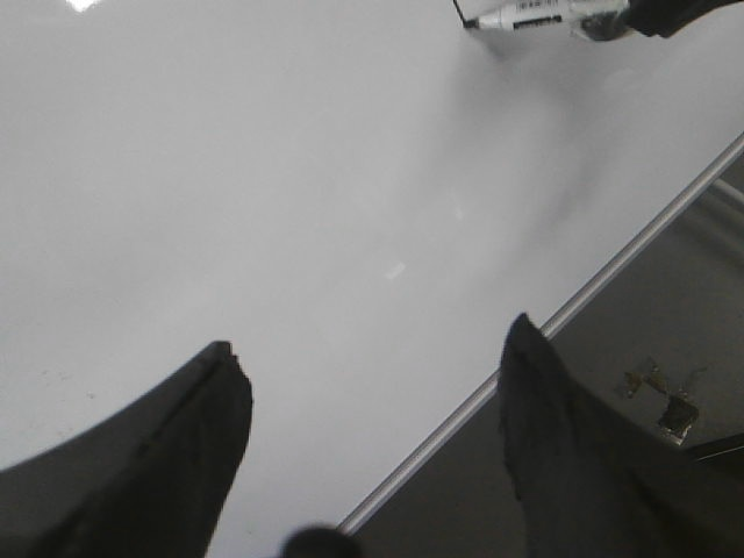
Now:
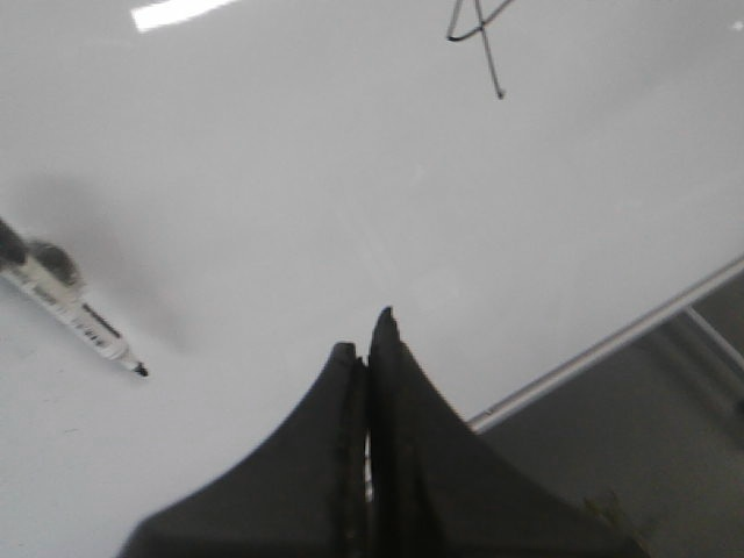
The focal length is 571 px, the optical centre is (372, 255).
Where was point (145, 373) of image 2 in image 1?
hidden
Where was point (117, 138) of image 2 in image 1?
[91, 200]
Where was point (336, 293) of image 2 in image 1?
[350, 284]
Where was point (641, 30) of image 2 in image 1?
out of view
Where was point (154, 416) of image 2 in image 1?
hidden
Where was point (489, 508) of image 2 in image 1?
on the gripper
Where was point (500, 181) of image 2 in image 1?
[488, 128]
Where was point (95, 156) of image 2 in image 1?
[74, 224]
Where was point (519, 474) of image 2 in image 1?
on the gripper
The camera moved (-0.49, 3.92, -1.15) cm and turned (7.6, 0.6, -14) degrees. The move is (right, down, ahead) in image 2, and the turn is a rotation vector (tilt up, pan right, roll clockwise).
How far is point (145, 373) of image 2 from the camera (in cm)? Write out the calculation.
Match in image 1: hidden, so can't triangulate
Estimated depth ≈ 34.1 cm
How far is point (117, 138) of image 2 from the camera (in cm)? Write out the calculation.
Match in image 1: (91, 200)
Lens distortion: small
Without the rotation = (91, 200) rotated by (-7.6, -0.6, 14) degrees = (99, 208)
Parallax in y = 208 - 138 = 70 px
Pixels from centre = 208 - 255 = -47 px
Depth = (focal length * move down - pixels from centre * move ahead) / parallax = (571 * 3.92 - (-47) * (-1.15)) / 70 = (2238.32 - 54.05) / 70 = 2184.27 / 70 = 31.2 cm
